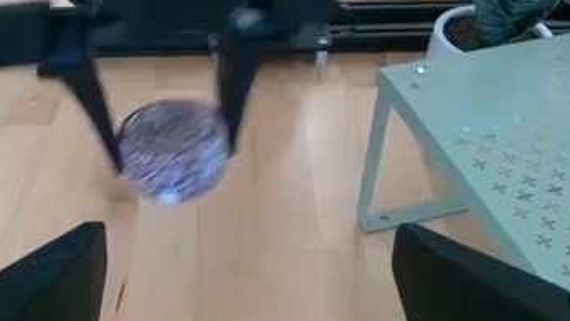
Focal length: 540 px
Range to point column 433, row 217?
0.431 metres

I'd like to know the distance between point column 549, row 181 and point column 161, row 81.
0.367 metres

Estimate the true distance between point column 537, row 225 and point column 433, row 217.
0.176 metres

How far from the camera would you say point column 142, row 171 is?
0.294 metres

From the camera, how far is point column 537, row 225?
0.256 metres

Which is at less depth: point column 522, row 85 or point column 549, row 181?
point column 549, row 181

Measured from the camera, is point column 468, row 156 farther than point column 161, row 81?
nope

